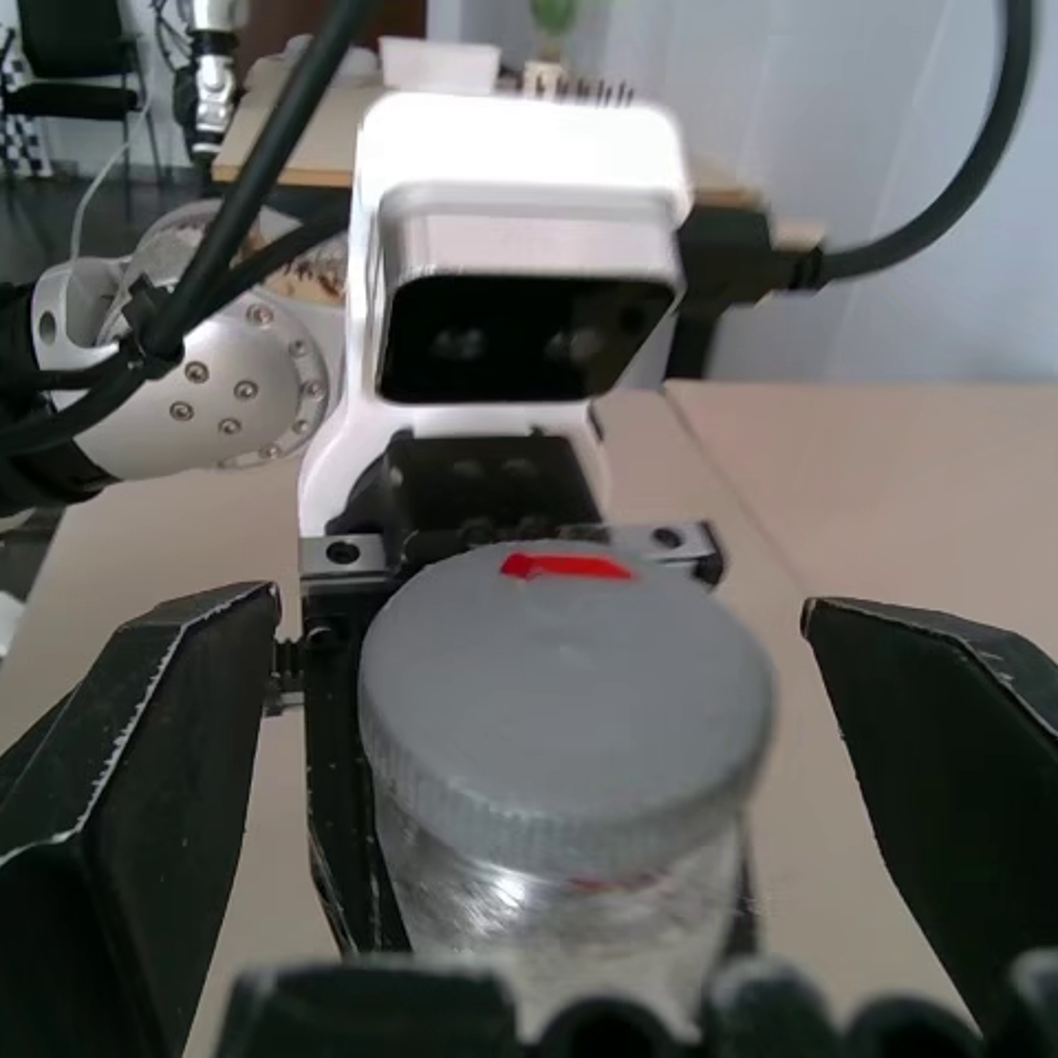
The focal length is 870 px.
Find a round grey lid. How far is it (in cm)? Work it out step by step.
Pixel: (569, 706)
Opposite edges: (360, 709), (770, 709)
Size in the image = 770 − 360 = 410 px
Physical size ≈ 4.6 cm
Distance = focal length × physical size / size in the image = 870 × 4.6 / 410 = 9.8 cm
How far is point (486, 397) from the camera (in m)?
0.149
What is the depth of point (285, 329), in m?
0.224
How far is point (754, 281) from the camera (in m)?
0.141
